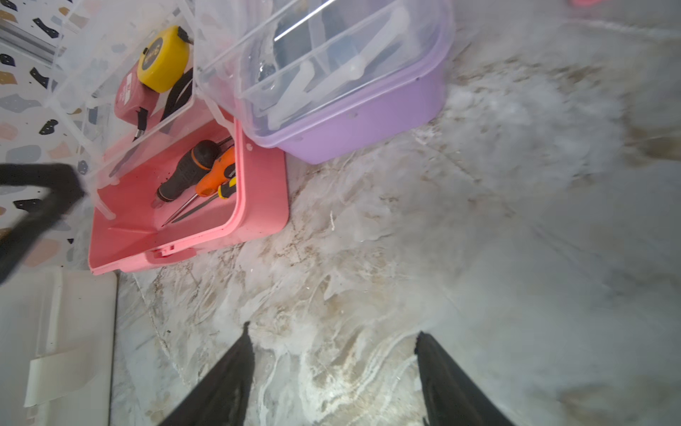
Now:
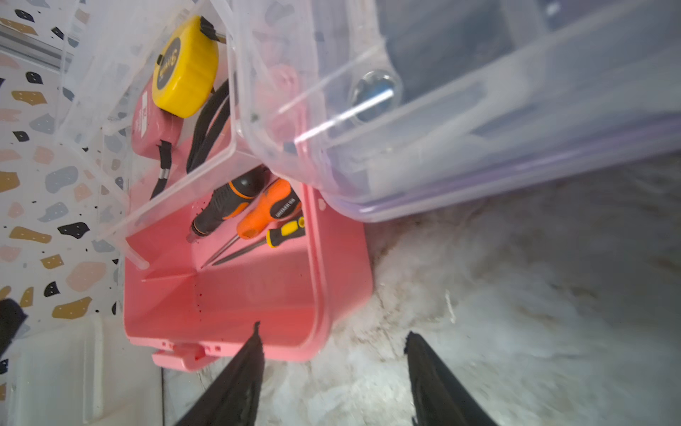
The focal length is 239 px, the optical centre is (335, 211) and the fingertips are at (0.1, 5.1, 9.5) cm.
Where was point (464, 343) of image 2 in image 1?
[338, 241]
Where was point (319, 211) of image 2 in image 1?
[247, 150]
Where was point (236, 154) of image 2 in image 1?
[194, 106]
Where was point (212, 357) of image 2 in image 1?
[167, 260]
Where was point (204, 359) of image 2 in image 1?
[161, 259]
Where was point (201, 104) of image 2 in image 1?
[173, 83]
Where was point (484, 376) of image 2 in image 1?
[347, 258]
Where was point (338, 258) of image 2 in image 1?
[261, 185]
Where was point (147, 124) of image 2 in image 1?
[130, 95]
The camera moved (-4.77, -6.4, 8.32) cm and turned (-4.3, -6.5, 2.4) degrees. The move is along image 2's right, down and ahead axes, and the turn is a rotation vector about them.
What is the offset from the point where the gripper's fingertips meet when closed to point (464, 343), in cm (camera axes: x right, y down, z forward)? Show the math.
Same point in image 1: (338, 241)
Lens distortion: small
With the camera's turn undone = (338, 241) rotated by (4.3, 6.5, -2.4) degrees = (366, 222)
Parallax in y = 222 - 343 = -121 px
Pixels from centre = 222 - 211 = 11 px
Depth = (focal length · move down - pixels from centre · move ahead) / parallax = (239 · (-6.4) - 11 · 8.32) / (-121) = (-1529.6 - 91.52) / (-121) = -1621.12 / (-121) = 13.4 cm
Right of the camera ≈ 7.3 cm
Down from the camera ≈ 6.9 cm
From the fingertips = (right, down, depth) - fingertips = (7.3, 6.9, 13.4) - (0.1, 5.1, 9.5) = (7.2, 1.8, 3.9) cm
If I closed now, would that point be between the fingertips? no
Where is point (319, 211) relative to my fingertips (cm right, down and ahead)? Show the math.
Same point in image 1: (247, 150)
Lens distortion: small, but non-square pixels can throw off triangulation
Depth by eye ≈ 12.5 cm
Right of the camera = (x - centre x) · depth / focal length = (319 - 335) · 12.5 / 239 = -0.8 cm
Down from the camera = (y - centre y) · depth / focal length = (211 - 211) · 12.5 / 239 = 0.0 cm
From the fingertips = (right, down, depth) - fingertips = (-0.8, 0.0, 12.5) - (0.1, 5.1, 9.5) = (-0.9, -5.1, 3.0) cm
If I closed now, would that point be between the fingertips? no
